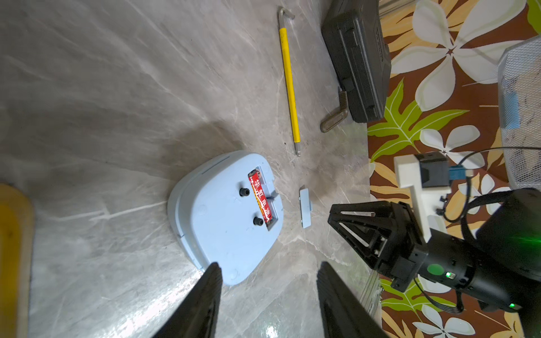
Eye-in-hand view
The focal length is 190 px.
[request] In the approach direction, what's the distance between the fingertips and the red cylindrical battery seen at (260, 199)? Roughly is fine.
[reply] 80 millimeters.
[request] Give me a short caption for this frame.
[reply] Robot gripper beside a pale device with an open slot
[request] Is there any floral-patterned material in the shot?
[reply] Yes, there's a floral pattern along the right side.
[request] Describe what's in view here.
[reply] A pale, rounded device with an open slot holding a red cylindrical item sits on a grey marbled surface. A yellow-handled tool, a dark case and a small pale flat piece lie nearby, and a black robot gripper reaches in from the right. Floral-patterned fabric runs along the right side, and dark gripper fingers show at the bottom edge.
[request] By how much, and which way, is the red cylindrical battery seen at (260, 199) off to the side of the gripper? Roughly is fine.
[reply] Left by 8 millimeters.
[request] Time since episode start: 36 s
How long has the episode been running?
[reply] 36 s
